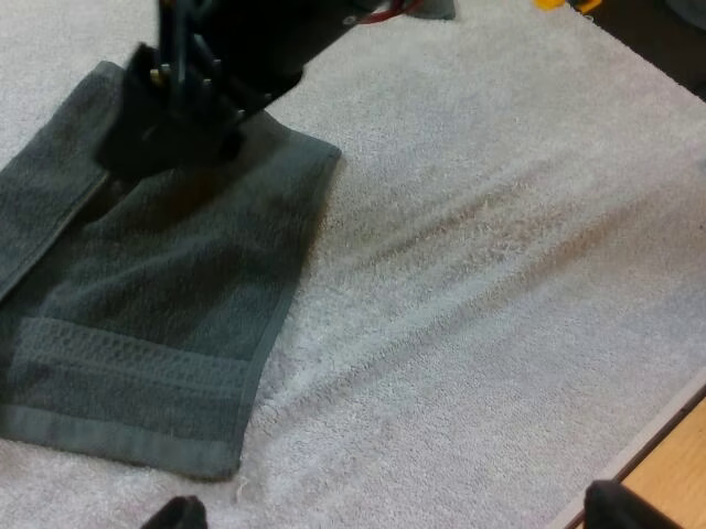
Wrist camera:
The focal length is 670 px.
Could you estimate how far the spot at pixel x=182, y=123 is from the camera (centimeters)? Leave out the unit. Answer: 32.6
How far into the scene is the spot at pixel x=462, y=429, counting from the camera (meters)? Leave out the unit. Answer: 0.408
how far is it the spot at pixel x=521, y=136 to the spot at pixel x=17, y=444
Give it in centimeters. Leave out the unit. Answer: 42.7
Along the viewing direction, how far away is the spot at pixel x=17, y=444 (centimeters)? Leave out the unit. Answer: 36.2
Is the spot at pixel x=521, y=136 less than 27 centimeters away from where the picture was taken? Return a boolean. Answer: false
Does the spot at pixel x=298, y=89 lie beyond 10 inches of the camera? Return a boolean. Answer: true
